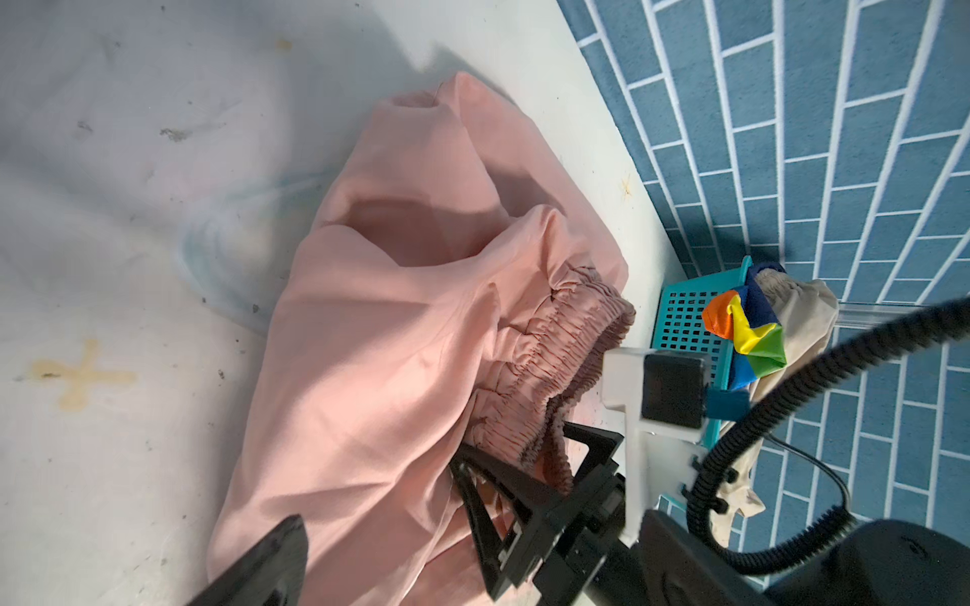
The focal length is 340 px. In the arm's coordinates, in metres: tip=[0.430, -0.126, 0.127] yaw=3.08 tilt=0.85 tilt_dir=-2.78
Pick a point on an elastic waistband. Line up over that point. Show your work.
Elastic waistband: pixel (551, 341)
Spot straight below the gripper: (345, 439)
Gap right in the image ≈ 0.124 m
Gap up in the image ≈ 0.025 m
Image right, in the arm's axes = (cos(yaw), sin(yaw)) = (cos(3.08), sin(3.08)) = (-0.998, 0.062)
Image up, in the arm's axes = (-sin(yaw), cos(yaw)) = (-0.062, -0.998)
Move = gap right × image right + gap up × image up = 0.124 × (-0.998, 0.062) + 0.025 × (-0.062, -0.998) = (-0.125, -0.017) m
Goal = tip + move = (0.430, -0.126) + (-0.125, -0.017) = (0.305, -0.143) m
Length of the move = √((-0.125)² + (-0.017)²) = 0.126 m
Lined up before the move (within 0.02 m)? 0.126 ≥ 0.02, so no
